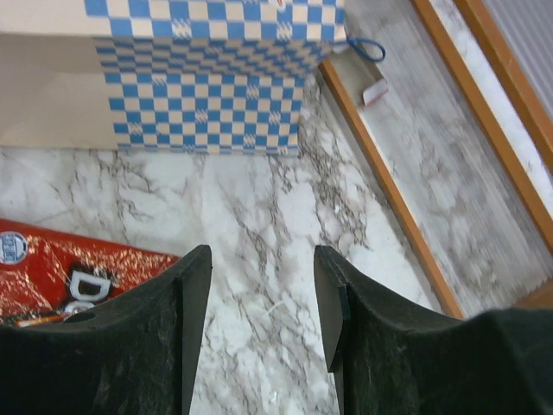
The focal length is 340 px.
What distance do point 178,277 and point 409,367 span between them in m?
0.07

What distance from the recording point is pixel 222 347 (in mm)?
308

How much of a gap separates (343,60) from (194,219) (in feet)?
0.83

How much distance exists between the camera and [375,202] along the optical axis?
37.5cm

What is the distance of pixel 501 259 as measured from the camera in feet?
1.31

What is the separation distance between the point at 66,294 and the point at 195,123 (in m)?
0.18

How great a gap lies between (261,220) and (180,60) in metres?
0.16

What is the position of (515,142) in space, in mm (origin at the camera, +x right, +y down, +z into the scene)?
(311, -88, 441)

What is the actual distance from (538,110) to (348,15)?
266mm

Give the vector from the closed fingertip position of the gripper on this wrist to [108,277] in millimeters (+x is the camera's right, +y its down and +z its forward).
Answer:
(-128, 37, 120)

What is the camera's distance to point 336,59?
15.57 inches

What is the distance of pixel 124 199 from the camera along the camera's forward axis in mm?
314

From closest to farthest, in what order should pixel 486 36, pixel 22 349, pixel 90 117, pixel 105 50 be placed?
pixel 22 349
pixel 105 50
pixel 486 36
pixel 90 117

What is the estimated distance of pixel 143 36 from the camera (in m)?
0.21

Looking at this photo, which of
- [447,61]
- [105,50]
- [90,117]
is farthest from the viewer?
[447,61]

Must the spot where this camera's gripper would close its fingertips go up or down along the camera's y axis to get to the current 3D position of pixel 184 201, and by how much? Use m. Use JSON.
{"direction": "up", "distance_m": 0.025}

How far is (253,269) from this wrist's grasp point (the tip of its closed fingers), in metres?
0.18

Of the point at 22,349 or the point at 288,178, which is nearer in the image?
the point at 22,349

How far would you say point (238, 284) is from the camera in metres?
0.32

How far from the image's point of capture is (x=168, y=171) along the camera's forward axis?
0.33 metres

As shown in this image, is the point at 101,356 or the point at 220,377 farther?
the point at 220,377

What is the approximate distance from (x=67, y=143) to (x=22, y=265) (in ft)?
0.37

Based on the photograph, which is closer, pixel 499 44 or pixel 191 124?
pixel 499 44

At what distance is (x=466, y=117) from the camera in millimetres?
428

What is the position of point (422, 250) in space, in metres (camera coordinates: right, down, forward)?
(0.147, 0.042, 0.346)

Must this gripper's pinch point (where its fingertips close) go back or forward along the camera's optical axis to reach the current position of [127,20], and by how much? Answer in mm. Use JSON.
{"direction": "forward", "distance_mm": 52}

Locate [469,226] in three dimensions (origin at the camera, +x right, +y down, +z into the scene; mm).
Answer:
(225, 21, 397)
